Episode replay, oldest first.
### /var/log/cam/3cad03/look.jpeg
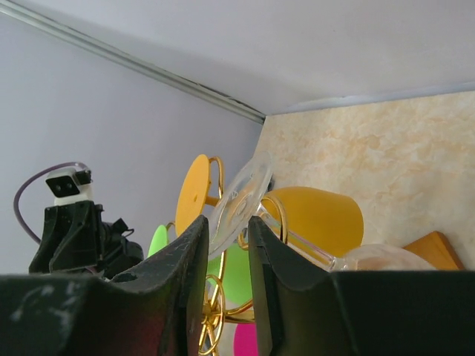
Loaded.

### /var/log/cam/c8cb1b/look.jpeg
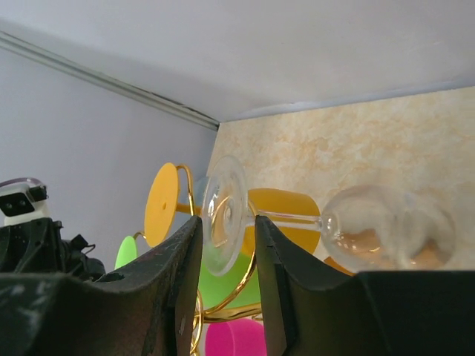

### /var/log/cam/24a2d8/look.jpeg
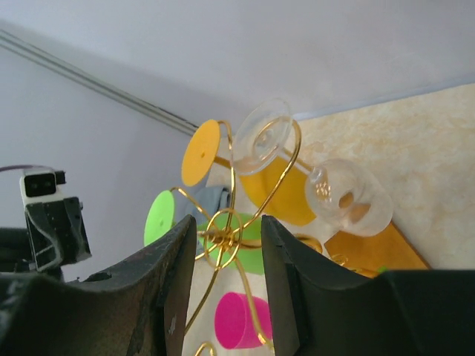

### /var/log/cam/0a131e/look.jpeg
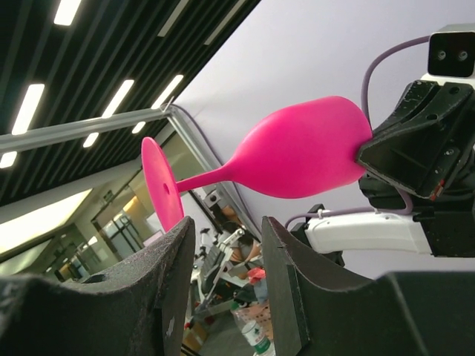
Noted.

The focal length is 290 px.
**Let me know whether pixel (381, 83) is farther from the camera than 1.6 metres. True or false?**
false

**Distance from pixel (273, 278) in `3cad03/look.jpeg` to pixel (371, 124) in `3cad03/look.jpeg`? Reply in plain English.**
0.547 metres

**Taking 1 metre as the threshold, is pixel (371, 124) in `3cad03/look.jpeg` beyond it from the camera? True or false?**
false

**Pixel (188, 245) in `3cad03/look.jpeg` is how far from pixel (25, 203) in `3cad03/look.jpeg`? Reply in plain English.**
The distance is about 0.884 metres.

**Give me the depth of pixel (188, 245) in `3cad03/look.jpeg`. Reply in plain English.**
0.101 metres or so.

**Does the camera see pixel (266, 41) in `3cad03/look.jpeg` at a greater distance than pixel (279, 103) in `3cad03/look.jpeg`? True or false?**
false

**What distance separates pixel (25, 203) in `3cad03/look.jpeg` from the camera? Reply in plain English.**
About 0.783 metres.

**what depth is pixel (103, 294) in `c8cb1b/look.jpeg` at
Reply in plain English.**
Its depth is about 0.041 metres.

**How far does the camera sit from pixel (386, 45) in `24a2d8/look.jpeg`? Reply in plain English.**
About 0.448 metres from the camera.

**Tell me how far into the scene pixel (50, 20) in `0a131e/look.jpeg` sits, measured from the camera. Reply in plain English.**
It's 1.912 metres away.

